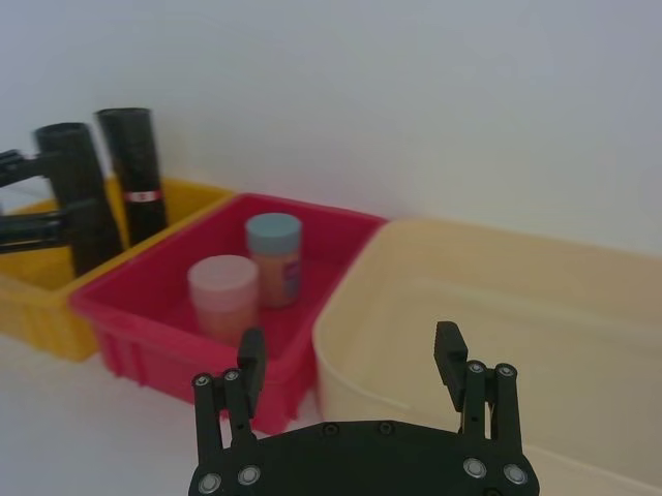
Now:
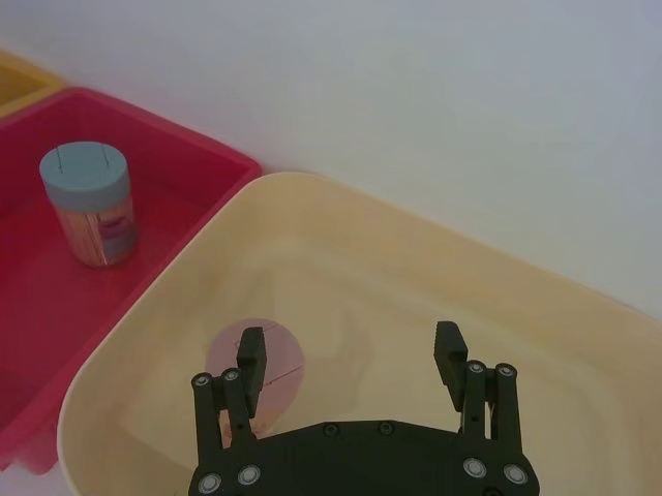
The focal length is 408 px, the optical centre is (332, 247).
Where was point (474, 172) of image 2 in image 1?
[558, 184]
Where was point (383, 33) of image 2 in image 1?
[468, 103]
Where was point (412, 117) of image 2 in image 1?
[499, 155]
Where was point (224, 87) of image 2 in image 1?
[354, 168]
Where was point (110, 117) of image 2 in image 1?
[269, 208]
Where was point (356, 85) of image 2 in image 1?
[453, 142]
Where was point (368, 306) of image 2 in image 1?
[496, 319]
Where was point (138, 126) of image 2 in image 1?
[290, 210]
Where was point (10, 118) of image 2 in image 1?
[212, 212]
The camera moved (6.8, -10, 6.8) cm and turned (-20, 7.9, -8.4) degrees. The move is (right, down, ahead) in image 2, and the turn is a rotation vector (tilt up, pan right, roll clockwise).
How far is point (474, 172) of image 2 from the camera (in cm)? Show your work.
In image 1: (558, 184)
Lens distortion: small
Corrected for the turn = (558, 184) rotated by (20, -7.9, 8.4) degrees = (526, 67)
Shift in y = 67 − 172 = -105 px
Pixels from centre = 67 − 247 = -180 px
Depth = (focal length × move down − pixels from centre × move ahead) / shift = (408 × (-10) − (-180) × 6.8) / (-105) = (-4080 − (-1224)) / (-105) = -2856 / (-105) = 27.2 cm
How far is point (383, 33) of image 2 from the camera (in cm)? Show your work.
In image 1: (468, 103)
Lens distortion: small
Corrected for the turn = (468, 103) rotated by (20, -7.9, 8.4) degrees = (462, -53)
Shift in y = -53 − 33 = -86 px
Pixels from centre = -53 − 247 = -300 px
Depth = (focal length × move down − pixels from centre × move ahead) / shift = (408 × (-10) − (-300) × 6.8) / (-86) = (-4080 − (-2040)) / (-86) = -2040 / (-86) = 23.7 cm
